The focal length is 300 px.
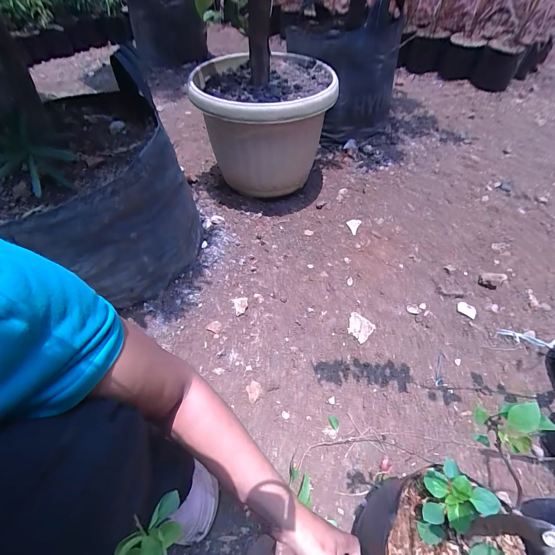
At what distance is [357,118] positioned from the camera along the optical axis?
96.8 centimetres

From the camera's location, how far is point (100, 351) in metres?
0.231

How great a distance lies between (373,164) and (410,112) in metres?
0.302

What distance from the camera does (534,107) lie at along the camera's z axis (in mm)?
1089

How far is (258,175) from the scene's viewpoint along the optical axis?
833 mm

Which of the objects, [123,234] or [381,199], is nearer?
[123,234]

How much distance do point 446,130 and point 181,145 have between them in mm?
953

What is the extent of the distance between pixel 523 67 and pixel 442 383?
1.297 metres

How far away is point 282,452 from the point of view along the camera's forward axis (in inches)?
20.13

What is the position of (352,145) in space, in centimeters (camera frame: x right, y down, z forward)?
(25.5, -44.9, 101.9)

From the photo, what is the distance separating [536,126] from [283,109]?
97.8cm

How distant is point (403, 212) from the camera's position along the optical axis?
85.4 centimetres

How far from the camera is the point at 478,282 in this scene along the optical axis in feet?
2.323

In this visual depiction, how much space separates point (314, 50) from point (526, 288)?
0.845 metres

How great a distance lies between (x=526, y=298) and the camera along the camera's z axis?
0.689 meters

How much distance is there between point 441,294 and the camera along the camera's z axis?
0.704 m

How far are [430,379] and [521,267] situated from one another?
39.5 centimetres

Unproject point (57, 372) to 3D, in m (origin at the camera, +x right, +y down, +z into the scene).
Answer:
(-0.144, 0.062, 0.195)

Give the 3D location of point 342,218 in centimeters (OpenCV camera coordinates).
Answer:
(18.6, -16.8, 85.3)

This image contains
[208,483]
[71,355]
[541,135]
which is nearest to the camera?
[71,355]

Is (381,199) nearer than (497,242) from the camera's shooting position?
No

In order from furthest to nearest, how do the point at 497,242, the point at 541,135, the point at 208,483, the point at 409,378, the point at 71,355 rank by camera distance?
1. the point at 541,135
2. the point at 497,242
3. the point at 409,378
4. the point at 208,483
5. the point at 71,355

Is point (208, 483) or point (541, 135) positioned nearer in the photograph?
point (208, 483)
